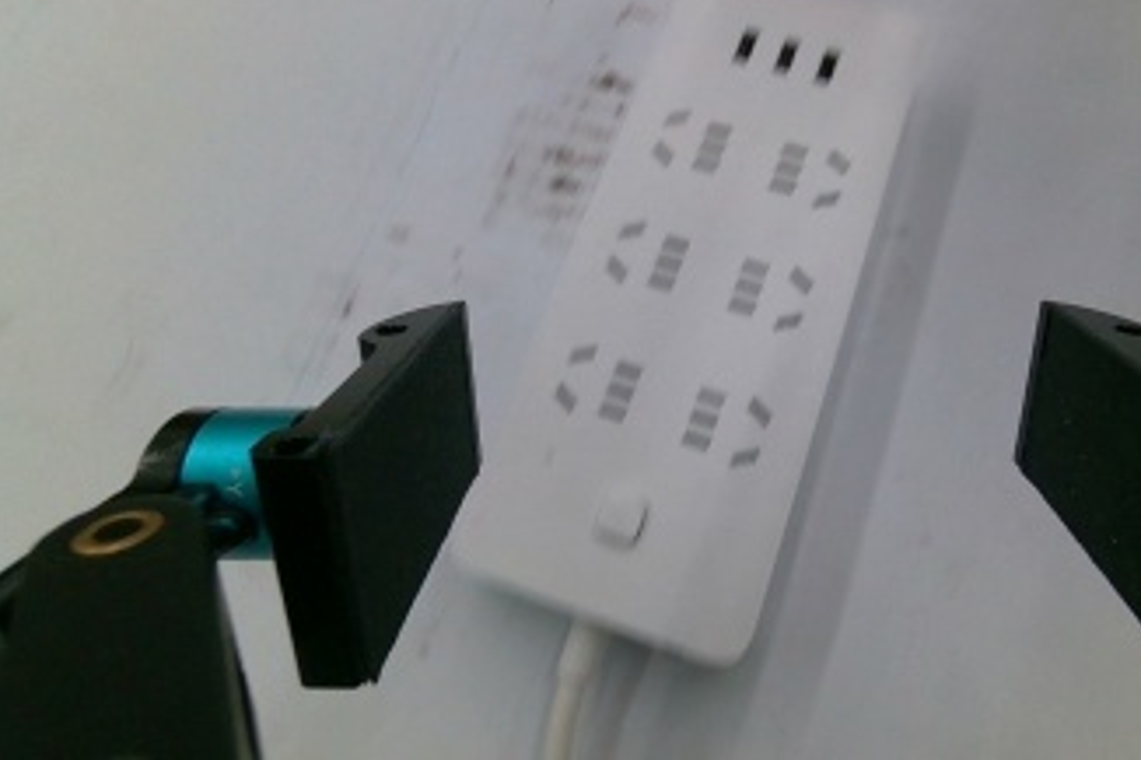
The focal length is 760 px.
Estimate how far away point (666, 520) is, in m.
0.205
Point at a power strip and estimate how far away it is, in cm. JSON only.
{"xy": [712, 302], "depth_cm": 22.6}
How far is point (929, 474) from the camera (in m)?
0.235
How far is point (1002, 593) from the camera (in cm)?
22.3
